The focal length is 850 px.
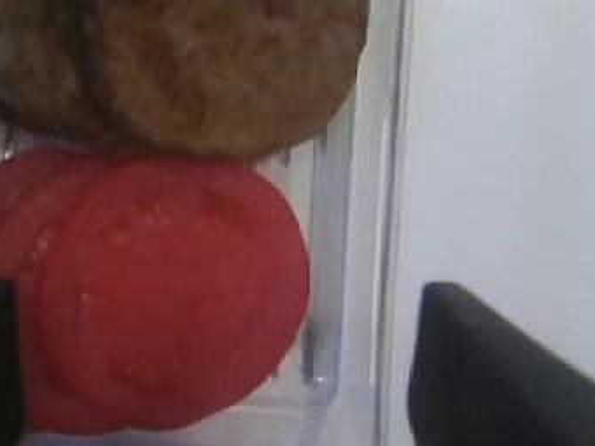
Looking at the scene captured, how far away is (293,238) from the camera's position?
261 millimetres

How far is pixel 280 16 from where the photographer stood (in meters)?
0.227

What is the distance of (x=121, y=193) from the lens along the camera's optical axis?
234 mm

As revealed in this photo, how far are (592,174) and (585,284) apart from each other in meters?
0.035

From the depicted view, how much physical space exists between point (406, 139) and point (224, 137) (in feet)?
0.235

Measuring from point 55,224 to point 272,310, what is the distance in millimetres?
72

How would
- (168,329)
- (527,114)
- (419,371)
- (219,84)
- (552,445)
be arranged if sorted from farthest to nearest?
(527,114) > (168,329) > (219,84) > (419,371) > (552,445)

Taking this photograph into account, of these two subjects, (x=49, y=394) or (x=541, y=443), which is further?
(x=49, y=394)

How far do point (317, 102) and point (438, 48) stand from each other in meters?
0.052

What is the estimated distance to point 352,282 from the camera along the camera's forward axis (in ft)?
0.909

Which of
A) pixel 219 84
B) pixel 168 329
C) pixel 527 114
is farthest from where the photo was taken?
pixel 527 114

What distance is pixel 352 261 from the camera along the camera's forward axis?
0.905 feet

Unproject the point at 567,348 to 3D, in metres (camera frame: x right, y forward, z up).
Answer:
(0.085, 0.283, -0.039)

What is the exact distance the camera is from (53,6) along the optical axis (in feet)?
0.651

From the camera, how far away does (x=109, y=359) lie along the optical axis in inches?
9.37

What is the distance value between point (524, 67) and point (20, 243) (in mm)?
161

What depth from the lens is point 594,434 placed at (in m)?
0.080

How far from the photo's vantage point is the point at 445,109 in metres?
0.272

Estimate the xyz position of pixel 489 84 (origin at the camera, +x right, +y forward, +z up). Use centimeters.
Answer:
(5.9, 27.2, 4.3)

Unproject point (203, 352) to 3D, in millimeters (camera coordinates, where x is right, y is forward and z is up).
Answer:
(-27, 251, -38)

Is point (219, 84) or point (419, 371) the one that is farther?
point (219, 84)

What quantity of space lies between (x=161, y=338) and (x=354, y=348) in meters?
0.067

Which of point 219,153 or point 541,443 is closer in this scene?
point 541,443
